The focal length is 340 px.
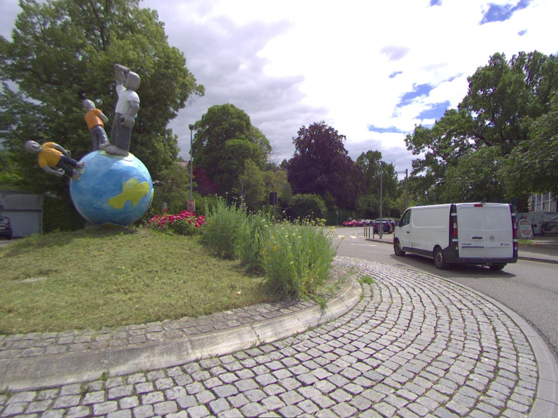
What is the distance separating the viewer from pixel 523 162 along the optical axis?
1685 centimetres

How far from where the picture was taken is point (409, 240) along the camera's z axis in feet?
41.3

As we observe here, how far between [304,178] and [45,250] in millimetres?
68897

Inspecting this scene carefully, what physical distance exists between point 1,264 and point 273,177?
38.7m

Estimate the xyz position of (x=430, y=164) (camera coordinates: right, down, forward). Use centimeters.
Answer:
(1736, -491, 3974)

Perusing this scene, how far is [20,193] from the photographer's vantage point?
26.3 m

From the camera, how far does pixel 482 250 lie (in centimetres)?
952

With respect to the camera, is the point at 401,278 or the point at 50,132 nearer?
the point at 401,278

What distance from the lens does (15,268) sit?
542cm

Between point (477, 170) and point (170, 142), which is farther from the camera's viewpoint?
point (170, 142)

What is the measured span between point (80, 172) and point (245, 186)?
95.3ft

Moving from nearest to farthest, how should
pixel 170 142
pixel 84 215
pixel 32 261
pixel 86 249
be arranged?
pixel 32 261, pixel 86 249, pixel 84 215, pixel 170 142

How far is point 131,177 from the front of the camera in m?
7.72

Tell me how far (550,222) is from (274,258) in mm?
34834

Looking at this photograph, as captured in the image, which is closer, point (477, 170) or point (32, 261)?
point (32, 261)

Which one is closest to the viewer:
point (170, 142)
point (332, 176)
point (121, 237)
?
point (121, 237)

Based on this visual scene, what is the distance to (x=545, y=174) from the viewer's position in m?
16.2

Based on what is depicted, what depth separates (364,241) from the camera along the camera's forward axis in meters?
19.5

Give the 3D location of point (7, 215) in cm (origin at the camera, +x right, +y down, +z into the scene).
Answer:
(-1766, 39, 2190)

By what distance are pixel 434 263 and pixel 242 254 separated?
692cm

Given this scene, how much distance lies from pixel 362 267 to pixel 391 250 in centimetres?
527

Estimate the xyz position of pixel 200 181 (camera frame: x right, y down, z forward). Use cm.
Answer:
(-883, -297, 3838)

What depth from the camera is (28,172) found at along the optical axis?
23.7 metres
